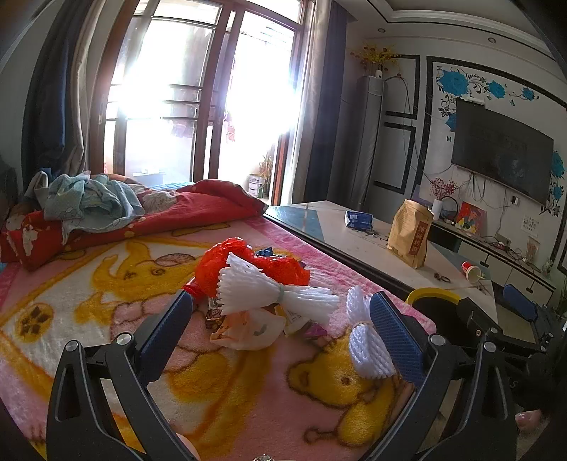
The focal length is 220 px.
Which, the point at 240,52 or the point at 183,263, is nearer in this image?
the point at 183,263

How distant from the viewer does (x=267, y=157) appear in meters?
2.932

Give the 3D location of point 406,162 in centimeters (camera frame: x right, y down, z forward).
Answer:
(141.1, -80.2, 209.2)

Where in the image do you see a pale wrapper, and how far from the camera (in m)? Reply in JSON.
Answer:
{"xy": [248, 328], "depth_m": 0.209}

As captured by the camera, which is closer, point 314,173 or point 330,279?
point 330,279

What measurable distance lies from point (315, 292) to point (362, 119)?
2331 mm

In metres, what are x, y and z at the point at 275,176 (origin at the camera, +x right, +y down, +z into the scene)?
(-0.072, -0.575, 2.185)

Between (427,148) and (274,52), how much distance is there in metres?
2.035

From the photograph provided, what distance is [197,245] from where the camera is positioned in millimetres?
456

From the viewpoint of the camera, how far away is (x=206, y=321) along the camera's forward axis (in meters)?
0.253

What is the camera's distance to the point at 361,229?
1.141m

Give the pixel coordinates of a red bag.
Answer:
(219,264)

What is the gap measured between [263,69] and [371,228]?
2170mm

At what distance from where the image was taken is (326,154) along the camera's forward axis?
6.810 ft

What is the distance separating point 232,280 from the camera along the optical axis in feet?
0.671

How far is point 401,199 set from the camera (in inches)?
87.66

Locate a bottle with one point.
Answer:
(193, 287)

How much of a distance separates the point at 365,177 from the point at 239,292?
2.327m

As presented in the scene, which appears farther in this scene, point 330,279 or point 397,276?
point 397,276

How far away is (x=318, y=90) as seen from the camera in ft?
5.483
